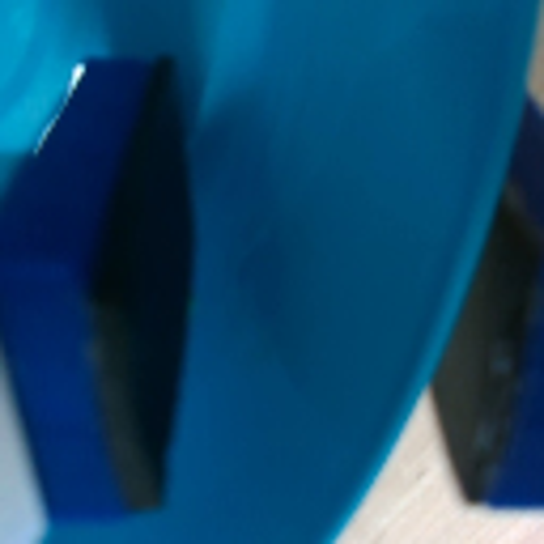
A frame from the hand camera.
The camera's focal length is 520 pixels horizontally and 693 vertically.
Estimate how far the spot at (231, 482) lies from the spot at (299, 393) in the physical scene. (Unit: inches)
0.5 inches.
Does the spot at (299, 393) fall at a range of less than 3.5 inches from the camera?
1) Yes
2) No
1) Yes
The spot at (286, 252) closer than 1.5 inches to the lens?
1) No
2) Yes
1) No
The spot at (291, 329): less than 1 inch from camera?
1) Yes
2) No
2) No
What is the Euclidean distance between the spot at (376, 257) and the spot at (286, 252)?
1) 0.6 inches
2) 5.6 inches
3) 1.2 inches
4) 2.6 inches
1) 0.6 inches
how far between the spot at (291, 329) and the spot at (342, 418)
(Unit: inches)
0.4 inches.
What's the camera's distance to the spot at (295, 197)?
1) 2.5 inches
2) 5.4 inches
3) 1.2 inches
1) 2.5 inches
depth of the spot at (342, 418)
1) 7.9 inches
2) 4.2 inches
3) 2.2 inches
3) 2.2 inches
